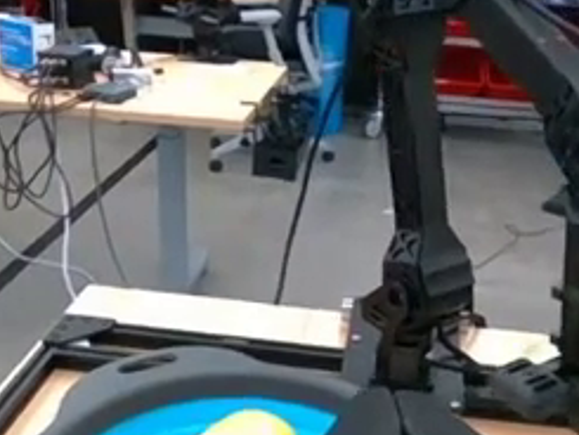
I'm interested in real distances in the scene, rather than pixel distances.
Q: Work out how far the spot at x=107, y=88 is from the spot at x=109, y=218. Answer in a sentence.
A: The 3D distance between the spot at x=107, y=88 and the spot at x=109, y=218 comes to 1.25 m.
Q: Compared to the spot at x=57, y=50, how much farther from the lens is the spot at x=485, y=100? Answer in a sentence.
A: Behind the spot at x=57, y=50, at a greater camera distance, sits the spot at x=485, y=100, by 2.52 m.
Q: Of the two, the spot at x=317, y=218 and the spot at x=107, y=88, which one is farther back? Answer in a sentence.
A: Of the pair the spot at x=317, y=218 and the spot at x=107, y=88, the one farther out is the spot at x=317, y=218.
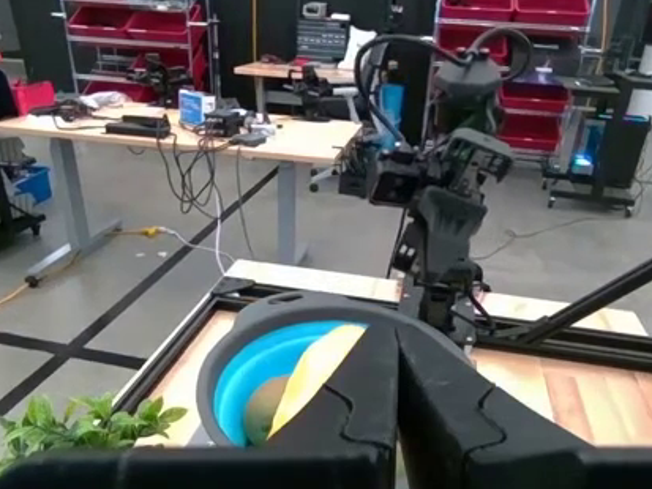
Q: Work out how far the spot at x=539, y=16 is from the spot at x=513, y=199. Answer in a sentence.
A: The 3D distance between the spot at x=539, y=16 and the spot at x=513, y=199 comes to 1.58 m.
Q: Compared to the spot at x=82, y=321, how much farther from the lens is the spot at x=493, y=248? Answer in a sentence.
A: Behind the spot at x=82, y=321, at a greater camera distance, sits the spot at x=493, y=248, by 0.81 m.
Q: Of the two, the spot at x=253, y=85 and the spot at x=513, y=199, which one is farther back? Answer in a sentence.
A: Of the pair the spot at x=253, y=85 and the spot at x=513, y=199, the one farther out is the spot at x=253, y=85.
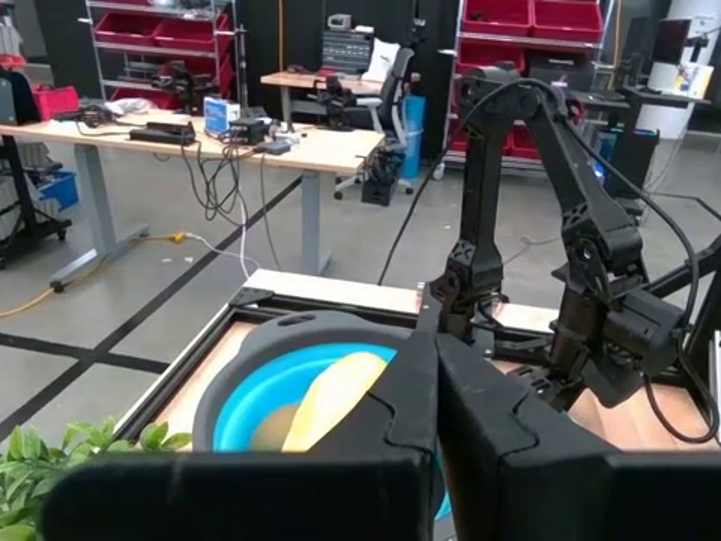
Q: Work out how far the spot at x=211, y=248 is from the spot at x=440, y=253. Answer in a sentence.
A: The 3D distance between the spot at x=211, y=248 and the spot at x=440, y=253 comes to 1.46 m.
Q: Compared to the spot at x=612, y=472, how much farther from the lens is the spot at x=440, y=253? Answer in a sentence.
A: Behind the spot at x=612, y=472, at a greater camera distance, sits the spot at x=440, y=253, by 3.15 m.
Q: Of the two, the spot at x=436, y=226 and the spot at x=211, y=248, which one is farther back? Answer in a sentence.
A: Of the pair the spot at x=436, y=226 and the spot at x=211, y=248, the one farther out is the spot at x=436, y=226.
